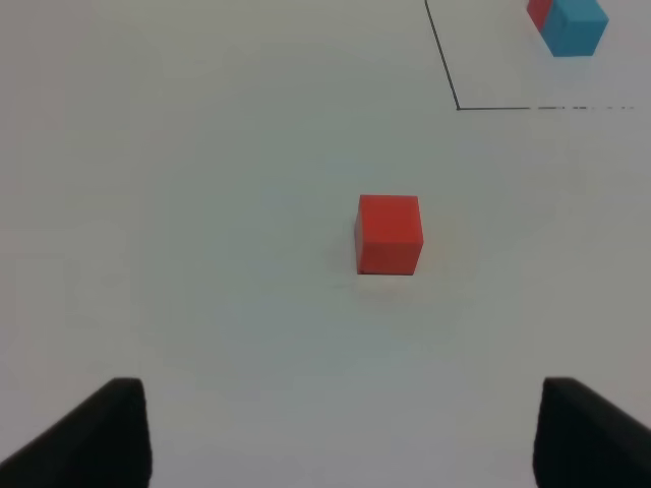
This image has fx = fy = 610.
Q: Judging by the image, how wide do you think the red cube is? I need it in cm. Number only.
A: 4.3
Q: depth from camera for the red cube
I need it in cm. Number only.
A: 37.3
